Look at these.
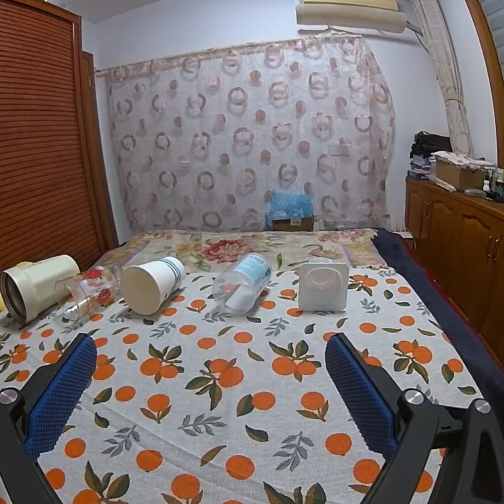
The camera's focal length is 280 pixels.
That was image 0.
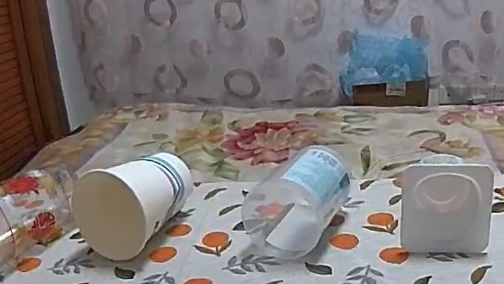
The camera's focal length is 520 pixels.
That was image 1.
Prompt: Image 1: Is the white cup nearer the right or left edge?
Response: left

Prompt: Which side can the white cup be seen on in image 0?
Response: left

